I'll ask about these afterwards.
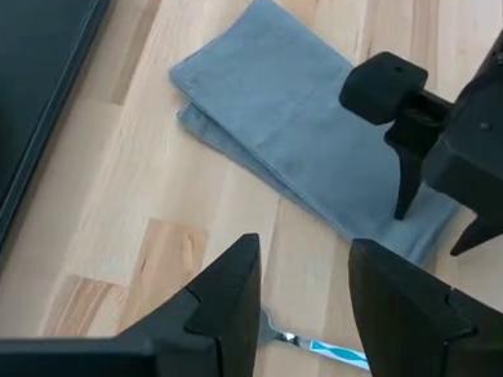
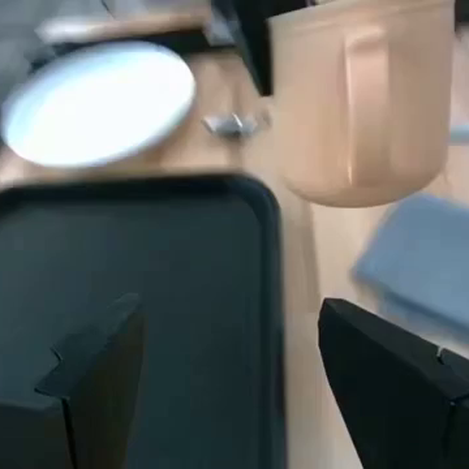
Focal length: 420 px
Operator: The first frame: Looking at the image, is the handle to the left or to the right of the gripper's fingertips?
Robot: Right
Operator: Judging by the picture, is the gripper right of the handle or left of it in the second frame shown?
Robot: Left
